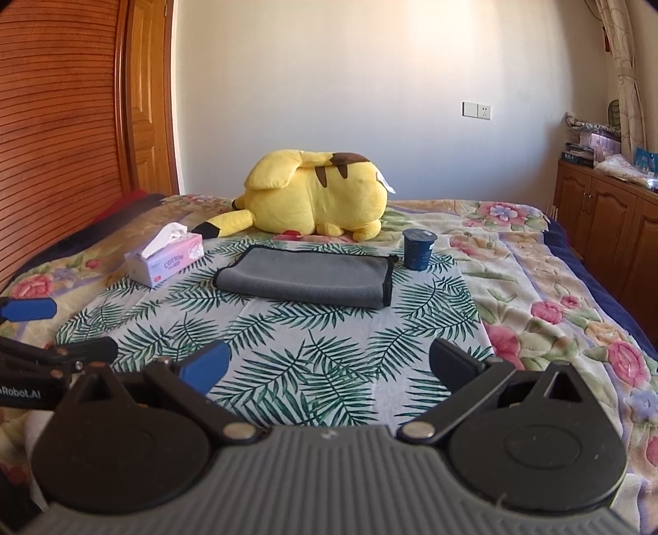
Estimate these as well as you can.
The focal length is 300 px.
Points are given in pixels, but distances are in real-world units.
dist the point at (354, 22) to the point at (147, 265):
1.68 meters.
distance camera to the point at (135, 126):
1.39 meters.
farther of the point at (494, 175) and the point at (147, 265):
The point at (494, 175).
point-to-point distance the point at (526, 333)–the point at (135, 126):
2.01 meters.
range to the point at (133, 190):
0.93 meters.
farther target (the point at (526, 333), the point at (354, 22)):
The point at (354, 22).
